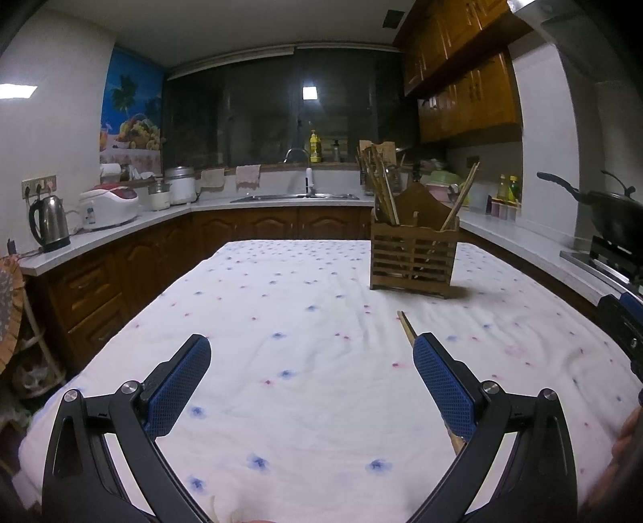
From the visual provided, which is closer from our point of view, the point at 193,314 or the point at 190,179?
the point at 193,314

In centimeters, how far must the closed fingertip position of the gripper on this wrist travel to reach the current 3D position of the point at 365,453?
11.6

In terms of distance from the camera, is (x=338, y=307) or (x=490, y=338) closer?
(x=490, y=338)

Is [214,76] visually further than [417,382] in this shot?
Yes

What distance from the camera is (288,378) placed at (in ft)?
0.748

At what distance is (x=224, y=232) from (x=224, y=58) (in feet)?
5.790

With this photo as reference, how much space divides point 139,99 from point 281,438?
8.114 ft

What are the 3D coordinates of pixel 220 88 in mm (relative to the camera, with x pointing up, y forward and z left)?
(1659, 1797, 839)

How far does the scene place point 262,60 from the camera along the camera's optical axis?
1.691 metres

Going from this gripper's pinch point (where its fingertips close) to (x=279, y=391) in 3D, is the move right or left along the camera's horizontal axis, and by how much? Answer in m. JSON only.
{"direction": "left", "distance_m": 0.029}

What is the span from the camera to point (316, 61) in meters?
1.677

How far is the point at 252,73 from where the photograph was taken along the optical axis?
1.745m

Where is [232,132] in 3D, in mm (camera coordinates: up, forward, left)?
(1189, 1941, 694)

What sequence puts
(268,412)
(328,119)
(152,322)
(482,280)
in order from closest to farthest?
(268,412) → (152,322) → (482,280) → (328,119)

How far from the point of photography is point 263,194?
6.294ft

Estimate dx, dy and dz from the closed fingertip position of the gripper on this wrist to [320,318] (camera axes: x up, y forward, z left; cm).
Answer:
(-4.0, 20.4, -1.5)

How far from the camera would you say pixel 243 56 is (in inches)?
64.19

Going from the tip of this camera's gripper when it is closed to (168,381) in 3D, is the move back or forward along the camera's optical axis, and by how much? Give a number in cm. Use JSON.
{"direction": "back", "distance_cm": 6.2}

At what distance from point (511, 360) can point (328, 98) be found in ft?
7.293

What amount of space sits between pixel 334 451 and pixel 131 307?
1146 mm

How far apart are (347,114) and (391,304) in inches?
78.52

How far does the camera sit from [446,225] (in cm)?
35.8

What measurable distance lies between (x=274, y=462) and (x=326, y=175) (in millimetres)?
1895

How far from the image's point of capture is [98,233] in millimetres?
806

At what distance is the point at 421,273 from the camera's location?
0.378 meters

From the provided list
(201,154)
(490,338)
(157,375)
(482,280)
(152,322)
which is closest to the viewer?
(157,375)

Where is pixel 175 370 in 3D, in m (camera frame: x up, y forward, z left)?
(-0.038, 0.075, 0.049)
